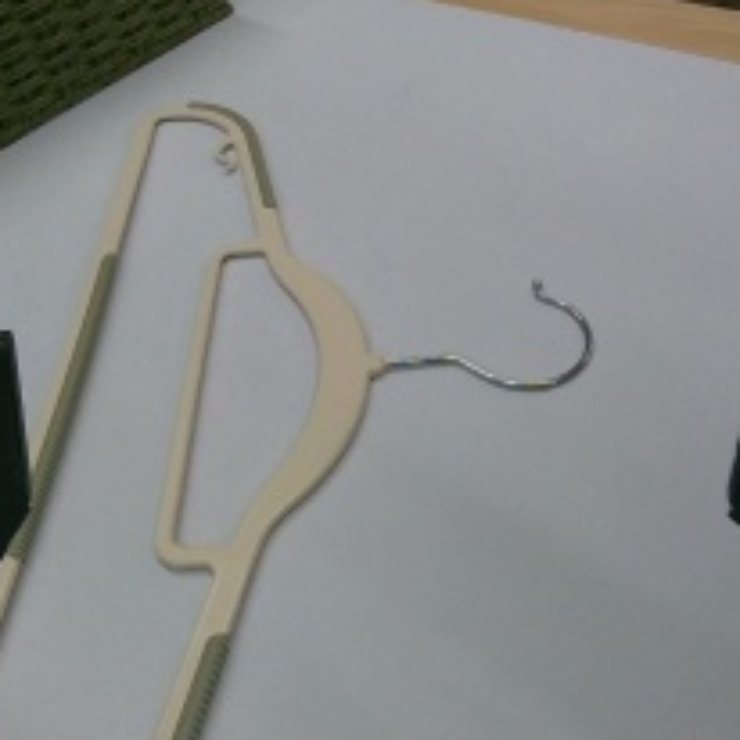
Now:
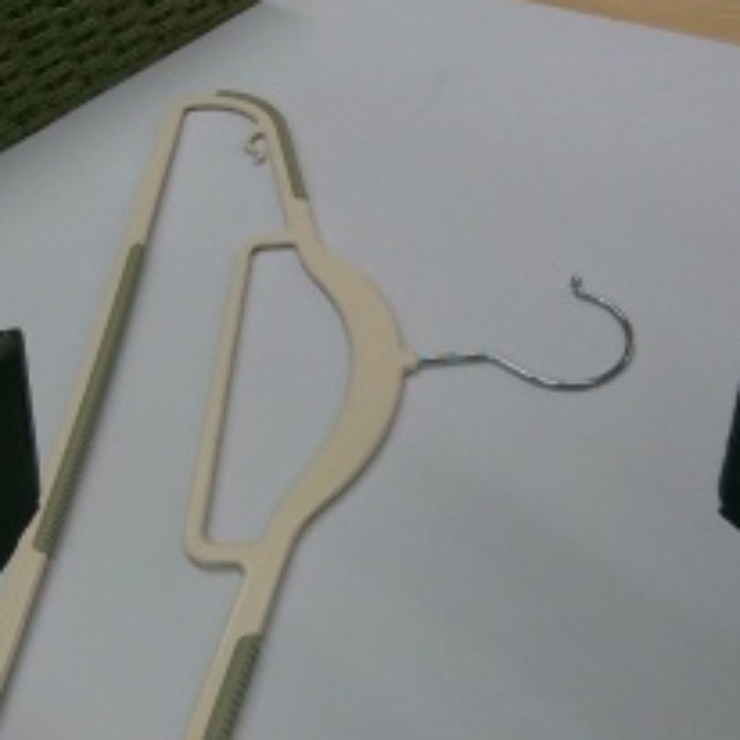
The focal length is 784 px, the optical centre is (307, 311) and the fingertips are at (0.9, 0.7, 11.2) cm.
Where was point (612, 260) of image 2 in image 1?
[573, 264]
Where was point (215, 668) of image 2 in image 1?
[185, 668]
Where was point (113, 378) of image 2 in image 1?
[85, 386]
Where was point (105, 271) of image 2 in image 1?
[79, 280]
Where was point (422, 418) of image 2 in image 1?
[389, 420]
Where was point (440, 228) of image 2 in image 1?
[406, 234]
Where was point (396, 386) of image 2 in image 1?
[363, 389]
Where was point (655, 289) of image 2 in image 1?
[618, 292]
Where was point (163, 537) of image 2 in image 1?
[134, 541]
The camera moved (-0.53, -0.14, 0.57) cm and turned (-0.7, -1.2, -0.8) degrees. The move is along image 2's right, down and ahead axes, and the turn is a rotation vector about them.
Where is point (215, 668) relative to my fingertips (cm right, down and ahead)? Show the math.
In image 1: (185, 668)
Lens distortion: small
Corrected for the turn = (185, 668) rotated by (0.7, 1.2, 0.8) degrees = (198, 654)
Parallax in x = 198 - 215 = -17 px
Pixels from centre = 198 - 307 = -109 px
Depth = (focal length * move right - pixels from centre * move ahead) / parallax = (784 * (-0.53) - (-109) * 0.57) / (-17) = (-415.52 - (-62.13)) / (-17) = -353.39 / (-17) = 20.8 cm
Right of the camera = (x - centre x) * depth / focal length = (215 - 307) * 20.8 / 784 = -2.4 cm
Down from the camera = (y - centre y) * depth / focal length = (668 - 311) * 20.8 / 784 = 9.5 cm
Offset = (right, down, depth) - fingertips = (-2.4, 9.5, 20.8) - (0.9, 0.7, 11.2) = (-3.3, 8.8, 9.6) cm
Between the fingers? no
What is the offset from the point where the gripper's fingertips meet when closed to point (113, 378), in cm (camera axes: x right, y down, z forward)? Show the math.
In image 1: (85, 386)
Lens distortion: small, but the parallax is too slight for a reliable depth
Depth by eye: about 30.2 cm
Right of the camera = (x - centre x) * depth / focal length = (113 - 307) * 30.2 / 784 = -7.5 cm
Down from the camera = (y - centre y) * depth / focal length = (378 - 311) * 30.2 / 784 = 2.6 cm
Offset = (right, down, depth) - fingertips = (-7.5, 2.6, 30.2) - (0.9, 0.7, 11.2) = (-8.4, 1.9, 19.0) cm
Between the fingers? no
